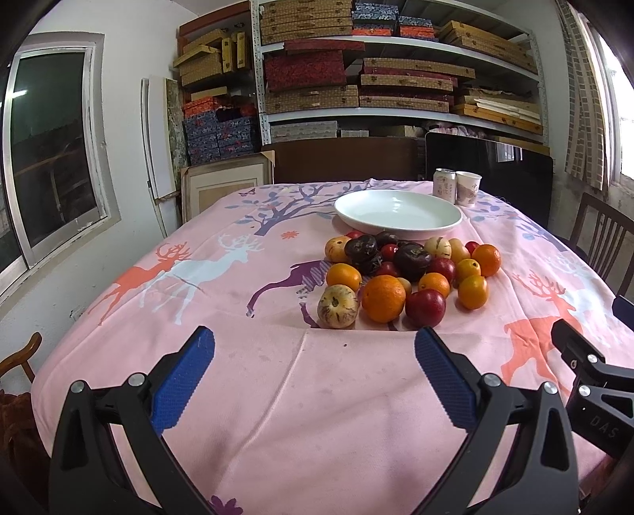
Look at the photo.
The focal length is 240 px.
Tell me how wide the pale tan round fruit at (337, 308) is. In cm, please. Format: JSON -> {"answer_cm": 3.8}
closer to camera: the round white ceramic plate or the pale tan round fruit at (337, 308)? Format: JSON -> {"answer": "pale tan round fruit"}
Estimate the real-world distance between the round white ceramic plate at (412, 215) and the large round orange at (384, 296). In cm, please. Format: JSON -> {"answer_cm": 33.0}
